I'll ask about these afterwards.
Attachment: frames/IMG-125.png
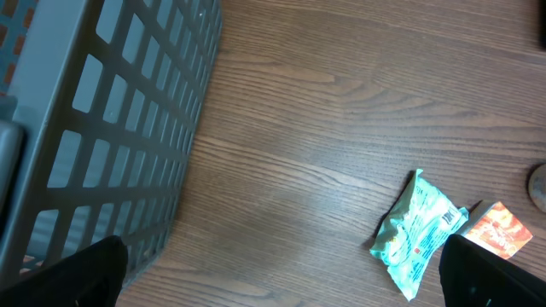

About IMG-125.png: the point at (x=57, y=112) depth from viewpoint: 104 millimetres
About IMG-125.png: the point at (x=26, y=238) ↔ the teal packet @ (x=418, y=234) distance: 330 millimetres
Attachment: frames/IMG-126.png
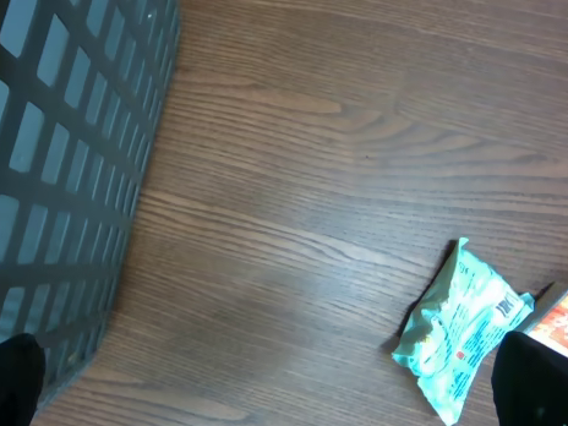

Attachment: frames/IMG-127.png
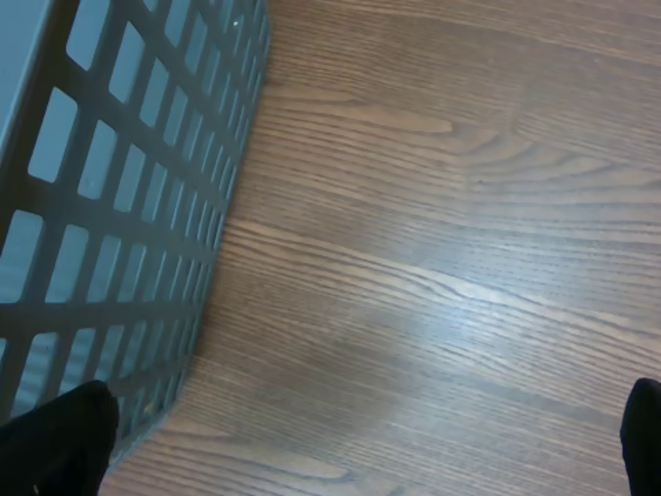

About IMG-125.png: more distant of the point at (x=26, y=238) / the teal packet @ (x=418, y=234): the teal packet @ (x=418, y=234)
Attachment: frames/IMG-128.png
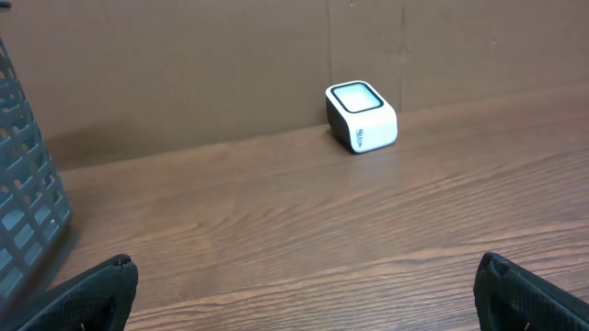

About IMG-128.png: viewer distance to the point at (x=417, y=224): 346 millimetres
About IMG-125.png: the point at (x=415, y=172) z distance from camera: 345 millimetres
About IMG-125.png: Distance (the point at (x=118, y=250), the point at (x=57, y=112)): 59 millimetres
